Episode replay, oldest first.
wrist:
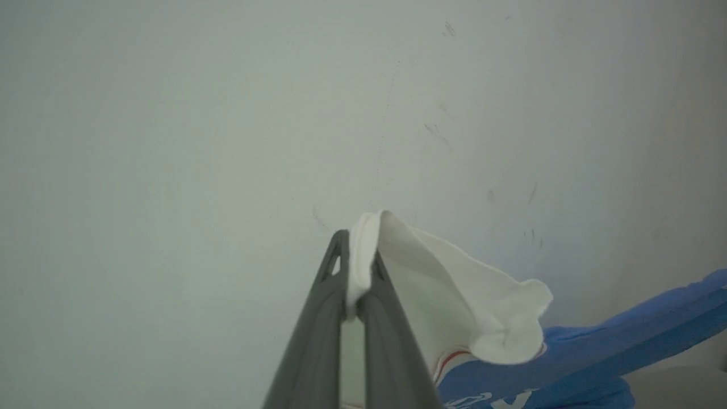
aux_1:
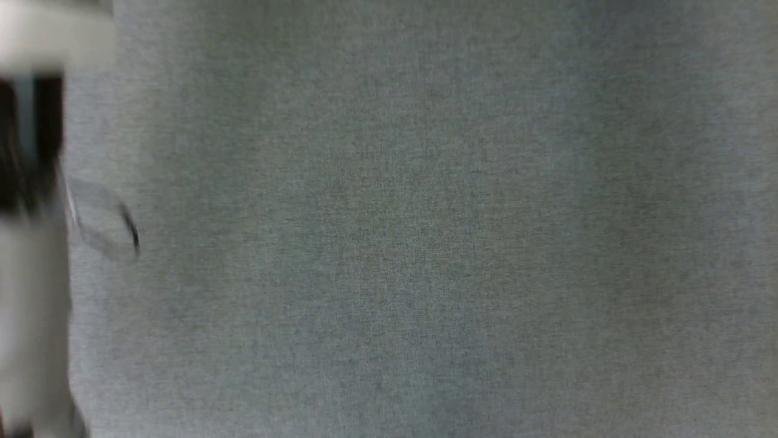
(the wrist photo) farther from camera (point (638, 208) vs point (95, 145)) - point (638, 208)
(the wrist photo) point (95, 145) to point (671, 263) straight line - 78.2 cm
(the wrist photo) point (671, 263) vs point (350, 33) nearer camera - point (350, 33)
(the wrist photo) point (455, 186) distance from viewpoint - 30.9 cm
